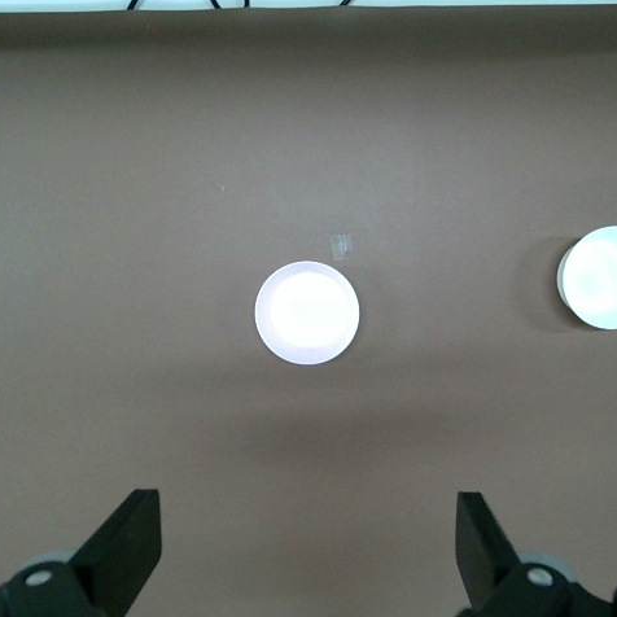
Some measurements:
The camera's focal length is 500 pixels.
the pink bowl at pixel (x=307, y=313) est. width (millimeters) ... 125
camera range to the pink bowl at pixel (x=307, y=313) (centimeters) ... 62
